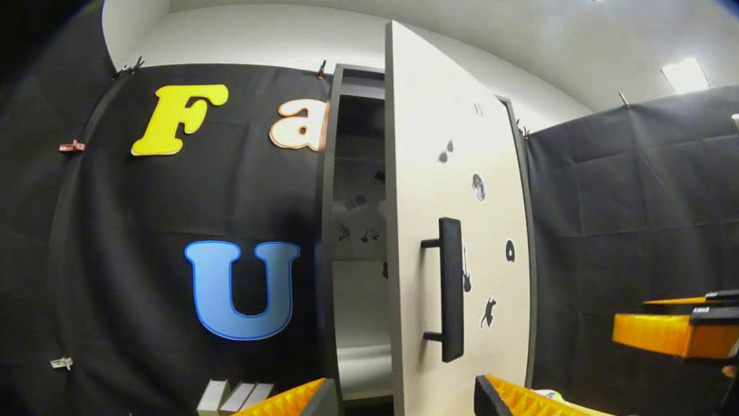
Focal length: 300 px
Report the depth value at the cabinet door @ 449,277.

Roughly 8.9 inches

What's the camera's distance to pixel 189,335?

Roughly 24.2 inches

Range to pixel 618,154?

Roughly 37.8 inches

